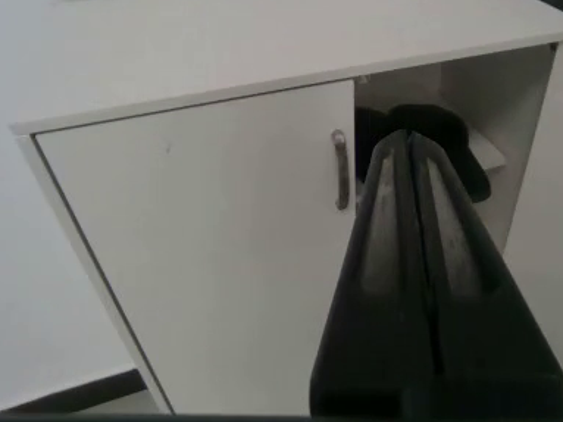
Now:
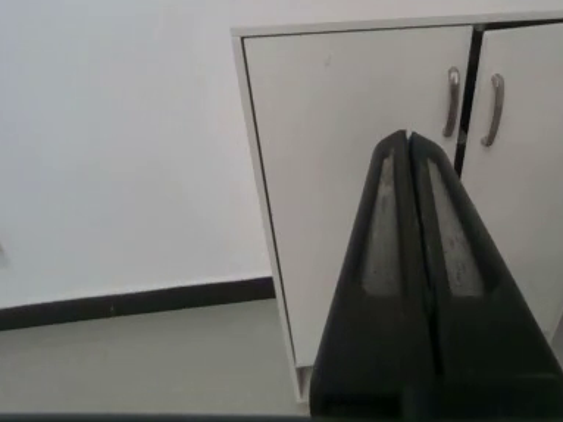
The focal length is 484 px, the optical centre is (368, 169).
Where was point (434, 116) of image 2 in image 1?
[322, 187]
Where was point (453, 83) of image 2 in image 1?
[340, 146]
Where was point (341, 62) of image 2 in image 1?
[188, 144]
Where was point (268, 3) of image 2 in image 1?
[76, 74]
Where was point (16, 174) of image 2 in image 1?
out of view
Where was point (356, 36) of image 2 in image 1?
[201, 110]
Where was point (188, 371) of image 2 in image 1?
out of view
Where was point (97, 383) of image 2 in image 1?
out of view
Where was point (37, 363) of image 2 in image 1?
out of view
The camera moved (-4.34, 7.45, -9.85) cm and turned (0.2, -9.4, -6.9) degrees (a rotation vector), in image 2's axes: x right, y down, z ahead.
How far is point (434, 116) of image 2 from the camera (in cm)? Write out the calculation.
Same point in image 1: (322, 187)
Lens distortion: small
Corrected for the turn = (322, 187) rotated by (-0.2, 9.4, 6.9) degrees = (399, 188)
Shift in y = 188 - 116 = 72 px
Pixels from centre = 188 - 169 = 19 px
Depth = (focal length * move down - pixels from centre * move ahead) / shift = (484 * 7.45 - 19 * (-9.85)) / 72 = (3605.8 - (-187.15)) / 72 = 3792.95 / 72 = 52.7 cm
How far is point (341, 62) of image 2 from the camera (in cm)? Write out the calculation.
Same point in image 1: (188, 144)
Lens distortion: small
Corrected for the turn = (188, 144) rotated by (-0.2, 9.4, 6.9) degrees = (278, 131)
Shift in y = 131 - 62 = 69 px
Pixels from centre = 131 - 169 = -38 px
Depth = (focal length * move down - pixels from centre * move ahead) / shift = (484 * 7.45 - (-38) * (-9.85)) / 69 = (3605.8 - 374.3) / 69 = 3231.5 / 69 = 46.8 cm
